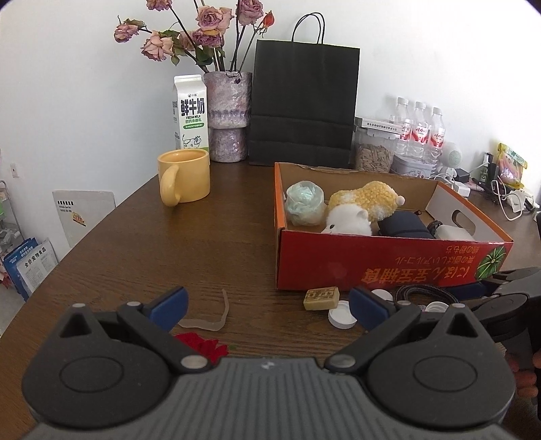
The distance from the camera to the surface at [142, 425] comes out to 3.4 centimetres.
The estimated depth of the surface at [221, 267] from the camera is 28.5 centimetres.
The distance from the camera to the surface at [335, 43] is 54.6 centimetres.
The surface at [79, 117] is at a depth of 69.0 centimetres.
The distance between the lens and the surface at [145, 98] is 65.9 centimetres.
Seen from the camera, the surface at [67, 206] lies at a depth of 89.2 centimetres.
